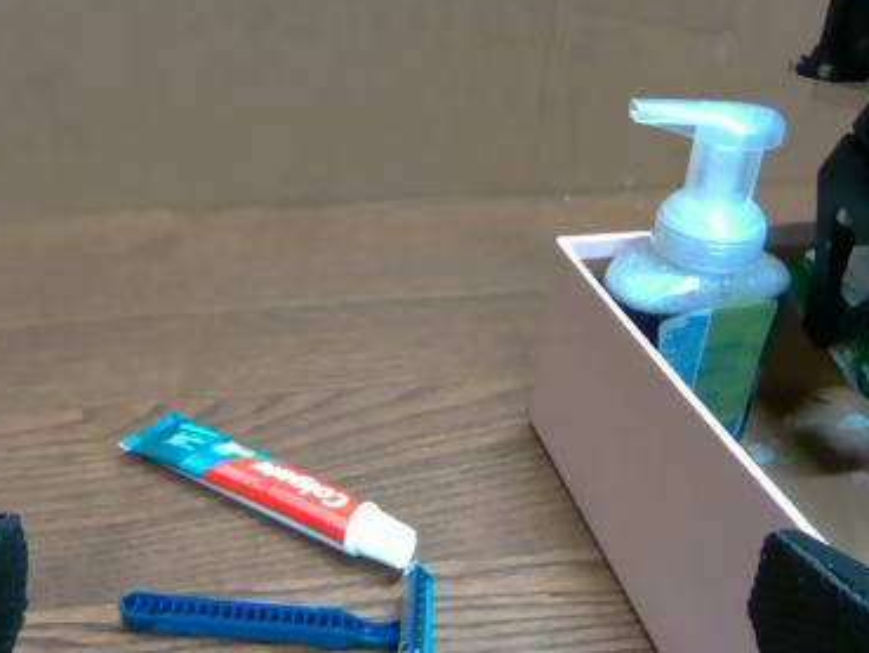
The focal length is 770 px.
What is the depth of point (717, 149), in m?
0.285
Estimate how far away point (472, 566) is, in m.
0.308
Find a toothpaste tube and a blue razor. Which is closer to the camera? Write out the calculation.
Toothpaste tube: at (239, 472), depth ≈ 32.8 cm
Blue razor: at (156, 614), depth ≈ 27.3 cm
Comparison: 27.3 < 32.8
Closer: blue razor
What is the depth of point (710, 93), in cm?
62.4
